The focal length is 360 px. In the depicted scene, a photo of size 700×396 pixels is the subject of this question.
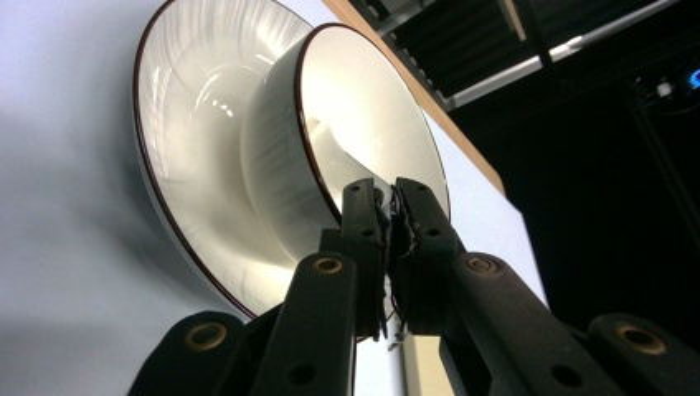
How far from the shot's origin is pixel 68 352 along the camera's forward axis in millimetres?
103

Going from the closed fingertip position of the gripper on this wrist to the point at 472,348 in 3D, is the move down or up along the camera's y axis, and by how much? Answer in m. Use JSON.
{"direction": "down", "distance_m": 0.022}

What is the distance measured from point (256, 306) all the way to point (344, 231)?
0.08 metres

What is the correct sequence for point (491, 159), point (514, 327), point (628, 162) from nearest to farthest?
1. point (514, 327)
2. point (628, 162)
3. point (491, 159)

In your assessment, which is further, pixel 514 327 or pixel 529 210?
pixel 529 210

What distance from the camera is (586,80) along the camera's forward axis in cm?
138.9

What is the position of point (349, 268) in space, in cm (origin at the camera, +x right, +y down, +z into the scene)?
(0.0, 1.4, 7.0)

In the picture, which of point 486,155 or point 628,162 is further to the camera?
point 486,155

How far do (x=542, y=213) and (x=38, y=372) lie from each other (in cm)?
155.3

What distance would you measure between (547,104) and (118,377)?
1660 millimetres

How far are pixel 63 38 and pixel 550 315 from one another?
0.17m

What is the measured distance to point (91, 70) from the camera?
13.6cm

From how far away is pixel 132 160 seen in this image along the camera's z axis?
0.14m

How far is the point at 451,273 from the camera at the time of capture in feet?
0.24

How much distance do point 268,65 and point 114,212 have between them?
124mm

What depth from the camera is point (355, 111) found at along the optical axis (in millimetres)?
193

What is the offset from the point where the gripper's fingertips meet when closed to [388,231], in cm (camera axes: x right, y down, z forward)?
(0.1, 0.1, -1.9)

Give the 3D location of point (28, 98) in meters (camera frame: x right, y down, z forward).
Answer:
(-0.105, -0.033, 0.117)

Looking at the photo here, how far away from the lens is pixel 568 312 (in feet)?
4.13

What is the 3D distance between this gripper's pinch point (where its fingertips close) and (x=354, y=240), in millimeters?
35

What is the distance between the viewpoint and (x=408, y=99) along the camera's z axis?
198 mm

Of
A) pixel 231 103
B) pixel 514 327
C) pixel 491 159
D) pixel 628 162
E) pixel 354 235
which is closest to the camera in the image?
pixel 514 327

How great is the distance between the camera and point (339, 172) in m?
0.17

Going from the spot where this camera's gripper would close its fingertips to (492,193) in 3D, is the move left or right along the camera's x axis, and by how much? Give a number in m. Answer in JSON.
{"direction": "right", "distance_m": 0.235}

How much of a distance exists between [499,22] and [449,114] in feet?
3.50

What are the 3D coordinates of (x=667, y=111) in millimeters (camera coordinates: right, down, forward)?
(1140, -312, 1275)
